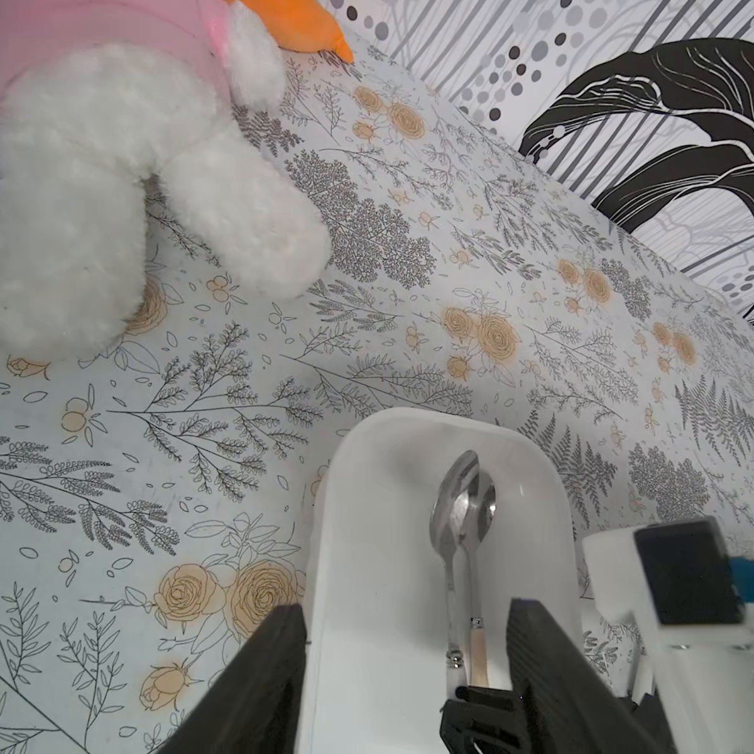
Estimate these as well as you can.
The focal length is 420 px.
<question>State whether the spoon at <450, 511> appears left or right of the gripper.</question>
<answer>right</answer>
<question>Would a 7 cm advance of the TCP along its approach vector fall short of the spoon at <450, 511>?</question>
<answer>yes</answer>
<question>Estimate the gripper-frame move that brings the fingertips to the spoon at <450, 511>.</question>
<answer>3.2 cm right, 11.0 cm down and 14.9 cm forward</answer>
